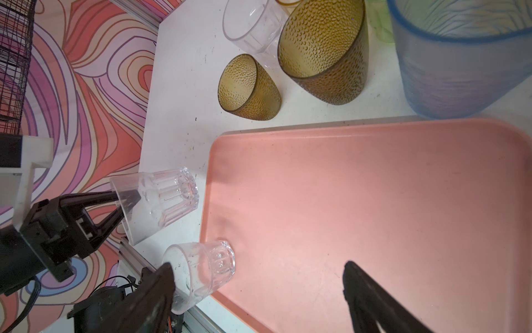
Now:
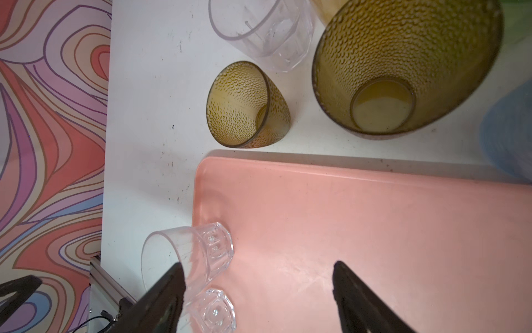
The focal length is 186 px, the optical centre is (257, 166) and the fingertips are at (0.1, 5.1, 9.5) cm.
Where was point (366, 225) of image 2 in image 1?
[333, 171]
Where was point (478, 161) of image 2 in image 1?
[407, 113]
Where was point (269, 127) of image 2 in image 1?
[260, 99]
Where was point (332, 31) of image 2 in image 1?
[290, 25]
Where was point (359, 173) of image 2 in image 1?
[326, 131]
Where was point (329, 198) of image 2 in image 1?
[307, 155]
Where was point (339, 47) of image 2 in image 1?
[299, 37]
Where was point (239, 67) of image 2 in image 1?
[240, 59]
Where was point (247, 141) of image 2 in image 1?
[242, 106]
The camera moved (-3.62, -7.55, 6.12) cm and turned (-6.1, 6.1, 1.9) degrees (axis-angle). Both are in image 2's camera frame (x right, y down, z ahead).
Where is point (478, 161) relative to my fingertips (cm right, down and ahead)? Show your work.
In image 1: (407, 113)
Lens distortion: small
Corrected for the turn = (407, 113) rotated by (6.1, -6.1, -1.9) degrees = (379, 91)
Disparity in x = 379 - 478 = -99 px
Pixels from centre = 379 - 257 = 122 px
Depth = (focal length * move right - pixels from centre * move ahead) / disparity = (186 * (-3.62) - 122 * 6.12) / (-99) = (-673.32 - 746.64) / (-99) = -1419.96 / (-99) = 14.3 cm
Right of the camera = (x - centre x) * depth / focal length = (478 - 257) * 14.3 / 186 = 17.0 cm
Down from the camera = (y - centre y) * depth / focal length = (161 - 166) * 14.3 / 186 = -0.4 cm
From the fingertips = (right, down, depth) - fingertips = (17.0, -0.4, 14.3) - (0.1, 5.1, 9.5) = (16.9, -5.5, 4.8) cm
Would closing now pinch that exact spot? no
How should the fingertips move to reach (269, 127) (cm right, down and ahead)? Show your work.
In image 1: (260, 99)
Lens distortion: small, but non-square pixels can throw off triangulation
Depth ~ 16.6 cm
Right of the camera ~ 1.1 cm
Down from the camera ~ -3.2 cm
From the fingertips = (right, down, depth) - fingertips = (1.1, -3.2, 16.6) - (0.1, 5.1, 9.5) = (1.0, -8.3, 7.1) cm
Would closing now pinch that exact spot? no
